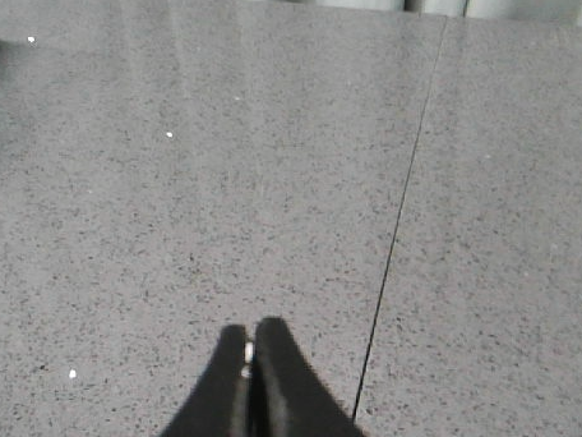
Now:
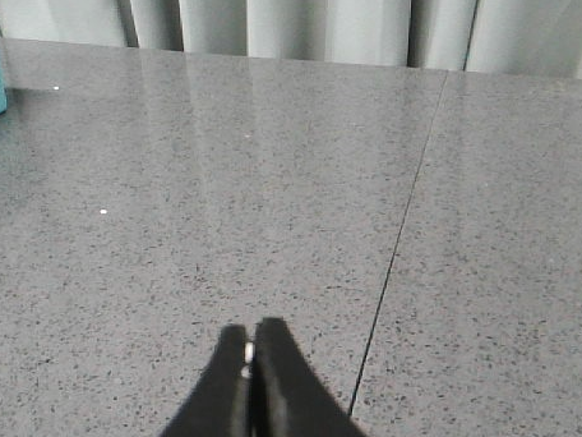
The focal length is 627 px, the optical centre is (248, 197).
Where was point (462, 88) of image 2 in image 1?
[462, 38]
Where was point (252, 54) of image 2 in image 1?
out of view
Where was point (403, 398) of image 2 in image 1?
[406, 406]
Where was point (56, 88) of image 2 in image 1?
[31, 39]
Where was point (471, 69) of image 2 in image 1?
[472, 14]
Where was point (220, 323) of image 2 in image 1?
[217, 323]
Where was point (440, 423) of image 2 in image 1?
[443, 434]
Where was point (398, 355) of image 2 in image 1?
[400, 357]
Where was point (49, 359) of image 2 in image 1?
[43, 366]
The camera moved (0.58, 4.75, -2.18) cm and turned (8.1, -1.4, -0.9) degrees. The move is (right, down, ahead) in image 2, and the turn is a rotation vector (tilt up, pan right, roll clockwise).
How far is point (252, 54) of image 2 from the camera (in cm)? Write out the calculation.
Match in image 1: out of view, so can't triangulate
Estimated depth ≈ 74.1 cm
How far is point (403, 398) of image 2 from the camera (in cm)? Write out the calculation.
Match in image 1: (406, 406)
Lens distortion: small
With the camera's turn undone = (406, 406) rotated by (-8.1, 1.4, 0.9) degrees = (428, 515)
Parallax in y = 515 - 398 = 117 px
Pixels from centre = 515 - 197 = 318 px
Depth = (focal length × move down - pixels from centre × move ahead) / parallax = (627 × 4.75 - 318 × (-2.18)) / 117 = (2978.25 - (-693.24)) / 117 = 3671.49 / 117 = 31.4 cm
